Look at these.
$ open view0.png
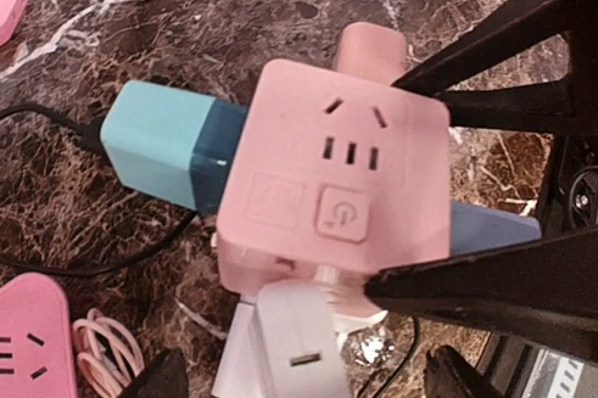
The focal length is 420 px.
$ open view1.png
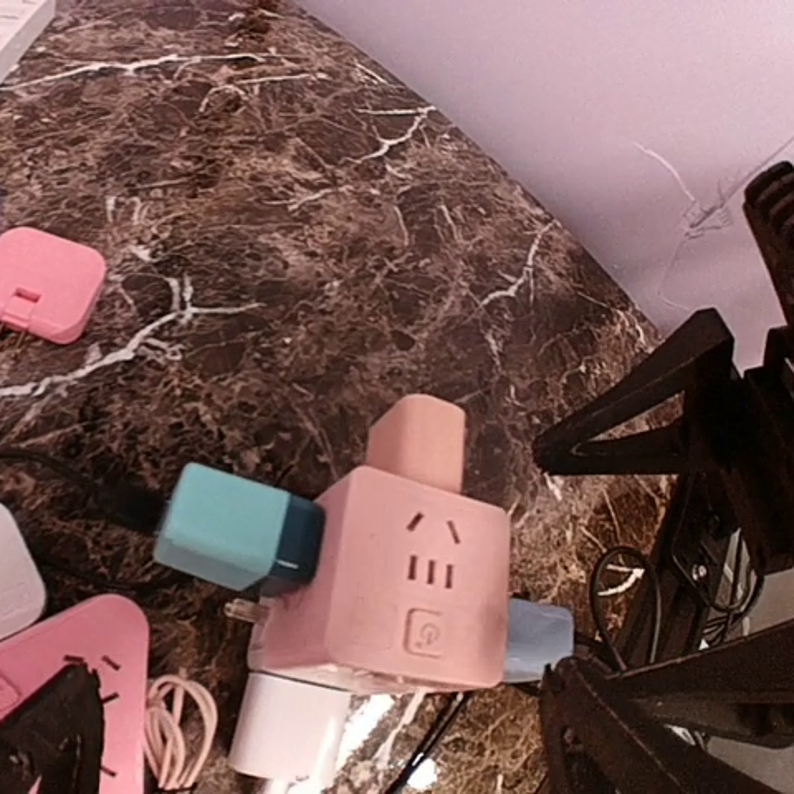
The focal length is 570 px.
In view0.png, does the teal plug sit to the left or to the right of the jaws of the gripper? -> left
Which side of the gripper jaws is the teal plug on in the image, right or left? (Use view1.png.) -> left
